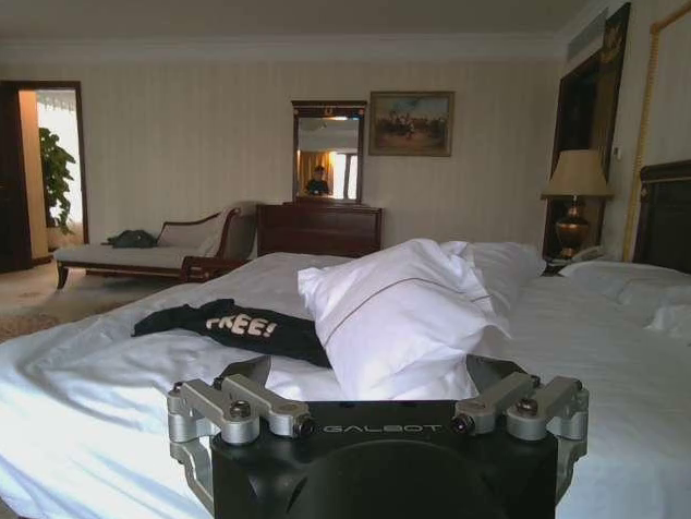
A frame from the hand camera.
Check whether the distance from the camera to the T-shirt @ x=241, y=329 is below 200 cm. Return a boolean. true
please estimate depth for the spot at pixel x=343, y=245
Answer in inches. 151.7
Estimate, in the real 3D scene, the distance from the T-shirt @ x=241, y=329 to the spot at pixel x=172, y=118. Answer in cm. 406.2
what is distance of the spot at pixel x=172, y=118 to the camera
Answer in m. 4.370
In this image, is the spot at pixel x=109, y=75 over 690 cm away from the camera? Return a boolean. false
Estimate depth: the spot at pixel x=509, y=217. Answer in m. 4.045
